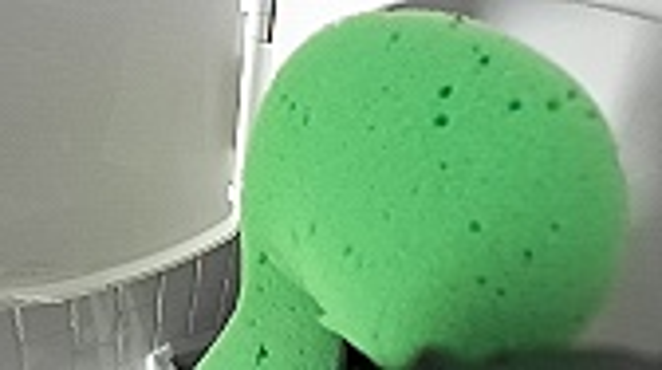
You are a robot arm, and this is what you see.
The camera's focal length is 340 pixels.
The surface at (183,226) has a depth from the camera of 0.362 m.
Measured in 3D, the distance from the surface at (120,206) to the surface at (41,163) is 0.070 m.
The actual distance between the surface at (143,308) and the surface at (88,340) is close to 0.114 m.
